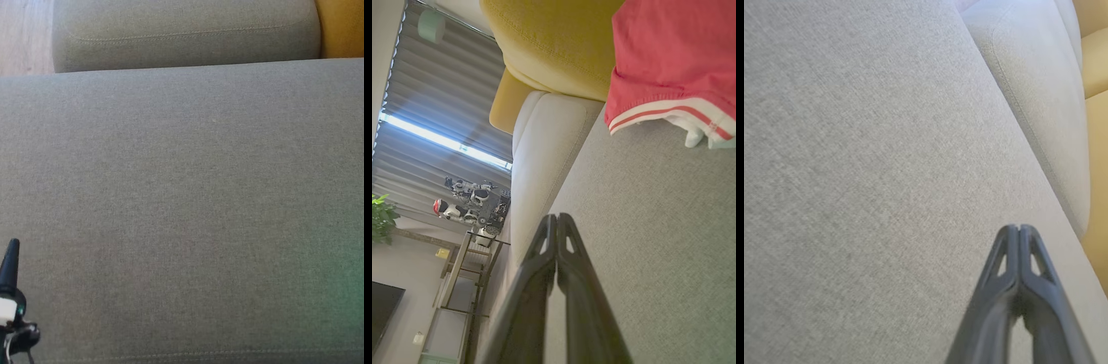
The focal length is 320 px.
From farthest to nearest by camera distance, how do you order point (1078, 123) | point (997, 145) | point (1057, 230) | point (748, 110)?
point (1078, 123) → point (1057, 230) → point (997, 145) → point (748, 110)

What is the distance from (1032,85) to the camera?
0.626 m

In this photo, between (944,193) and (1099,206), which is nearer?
(944,193)

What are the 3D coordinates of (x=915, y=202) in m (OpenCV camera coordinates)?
(-0.006, 0.013, 0.211)

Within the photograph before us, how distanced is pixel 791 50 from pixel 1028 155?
12.18 inches

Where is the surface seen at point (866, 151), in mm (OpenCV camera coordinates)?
(-32, -17, 196)

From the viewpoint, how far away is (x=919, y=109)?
244mm

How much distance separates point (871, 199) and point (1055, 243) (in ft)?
0.890

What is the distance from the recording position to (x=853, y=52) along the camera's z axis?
0.705 ft

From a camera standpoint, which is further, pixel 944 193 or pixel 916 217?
pixel 944 193

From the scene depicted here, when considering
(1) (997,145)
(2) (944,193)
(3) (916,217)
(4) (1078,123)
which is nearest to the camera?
(3) (916,217)

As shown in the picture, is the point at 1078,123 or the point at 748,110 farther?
the point at 1078,123

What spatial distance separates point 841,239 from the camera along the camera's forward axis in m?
0.169

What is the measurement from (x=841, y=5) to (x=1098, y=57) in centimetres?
213.2

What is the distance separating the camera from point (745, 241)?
0.143m

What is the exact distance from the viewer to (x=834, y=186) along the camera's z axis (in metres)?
0.176

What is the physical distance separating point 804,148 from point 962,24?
292 millimetres

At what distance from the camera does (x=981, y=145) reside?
0.299 metres

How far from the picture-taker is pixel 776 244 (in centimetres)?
15.0

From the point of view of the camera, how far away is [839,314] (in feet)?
0.518

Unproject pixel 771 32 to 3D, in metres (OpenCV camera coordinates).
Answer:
(-0.072, -0.071, 0.179)

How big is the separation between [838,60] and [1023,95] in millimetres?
472

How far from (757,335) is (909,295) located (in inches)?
2.90
